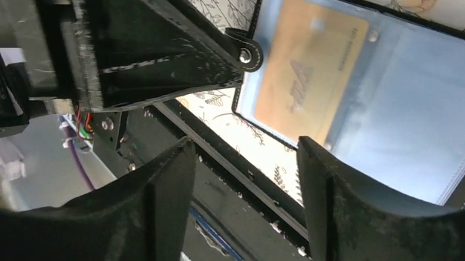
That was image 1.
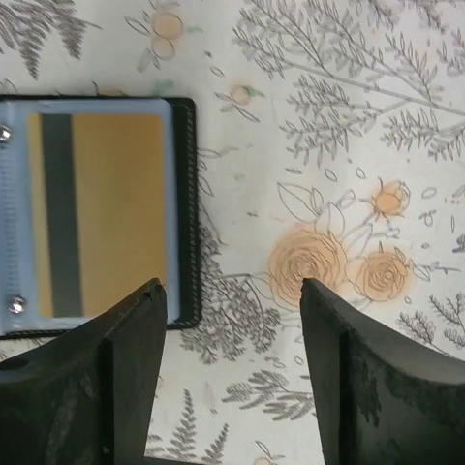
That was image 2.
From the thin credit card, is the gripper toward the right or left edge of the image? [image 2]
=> right
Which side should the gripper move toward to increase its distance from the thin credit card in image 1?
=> left
